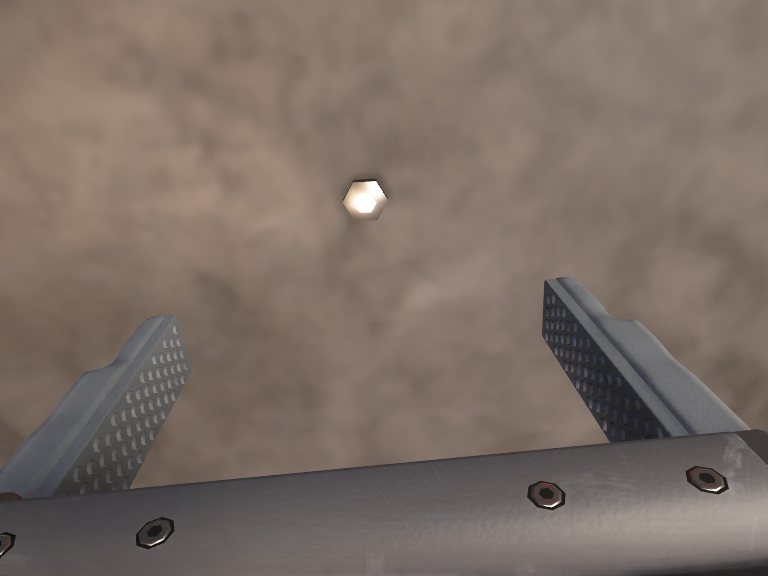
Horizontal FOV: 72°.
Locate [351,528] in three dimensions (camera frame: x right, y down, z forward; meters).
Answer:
(-0.004, 0.030, 0.066)

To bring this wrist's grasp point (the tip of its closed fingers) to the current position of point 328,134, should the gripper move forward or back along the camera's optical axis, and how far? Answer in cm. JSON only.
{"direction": "forward", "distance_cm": 12.9}

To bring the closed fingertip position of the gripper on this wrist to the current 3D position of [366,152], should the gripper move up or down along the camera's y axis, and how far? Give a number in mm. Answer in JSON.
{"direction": "up", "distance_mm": 88}

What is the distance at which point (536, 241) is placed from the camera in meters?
0.32

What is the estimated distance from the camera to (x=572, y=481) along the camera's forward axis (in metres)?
0.07

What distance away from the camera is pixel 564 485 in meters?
0.07

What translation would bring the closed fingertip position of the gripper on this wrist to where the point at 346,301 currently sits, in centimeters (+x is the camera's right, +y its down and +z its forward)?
(-1.8, -0.3, 17.1)

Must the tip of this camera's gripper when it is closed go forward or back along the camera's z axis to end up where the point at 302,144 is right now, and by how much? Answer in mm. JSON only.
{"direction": "forward", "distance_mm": 131}

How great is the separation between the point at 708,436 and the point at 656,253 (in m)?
0.29

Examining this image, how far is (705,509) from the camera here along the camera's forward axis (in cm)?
6.4

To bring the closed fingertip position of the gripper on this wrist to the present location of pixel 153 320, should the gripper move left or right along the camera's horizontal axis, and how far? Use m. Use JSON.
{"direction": "left", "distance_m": 0.061}

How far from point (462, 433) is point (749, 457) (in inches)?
12.61

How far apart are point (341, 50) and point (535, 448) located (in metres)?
0.30

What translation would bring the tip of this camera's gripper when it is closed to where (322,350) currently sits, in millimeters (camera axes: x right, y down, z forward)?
(-34, 30, 184)

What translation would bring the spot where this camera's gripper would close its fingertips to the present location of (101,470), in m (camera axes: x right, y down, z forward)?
(-0.053, 0.027, -0.053)

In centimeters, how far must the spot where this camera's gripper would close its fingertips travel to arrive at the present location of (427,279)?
17.1

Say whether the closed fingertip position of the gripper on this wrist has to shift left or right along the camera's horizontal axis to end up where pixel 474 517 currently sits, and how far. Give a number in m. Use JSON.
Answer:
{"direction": "right", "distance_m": 0.017}

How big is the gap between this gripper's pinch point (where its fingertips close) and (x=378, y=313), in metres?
0.17

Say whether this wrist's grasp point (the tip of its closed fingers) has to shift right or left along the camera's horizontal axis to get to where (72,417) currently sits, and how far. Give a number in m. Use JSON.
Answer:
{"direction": "left", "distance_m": 0.061}

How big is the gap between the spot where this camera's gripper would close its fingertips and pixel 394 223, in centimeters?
16.0
